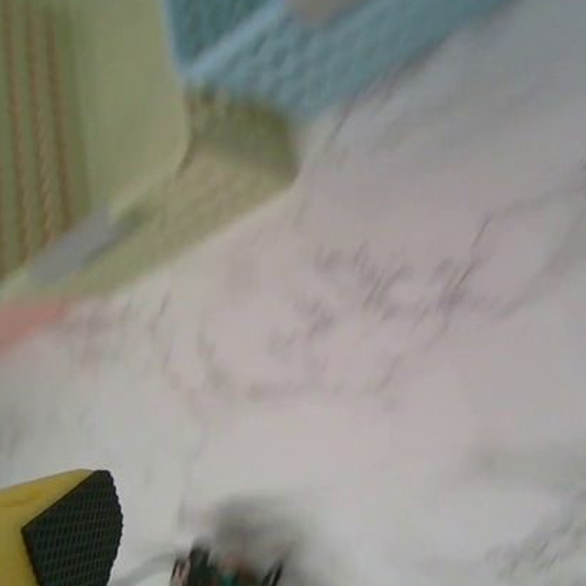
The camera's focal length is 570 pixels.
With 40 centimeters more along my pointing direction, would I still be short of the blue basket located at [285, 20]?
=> No
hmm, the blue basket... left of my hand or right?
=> left
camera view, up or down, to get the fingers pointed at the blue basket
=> up
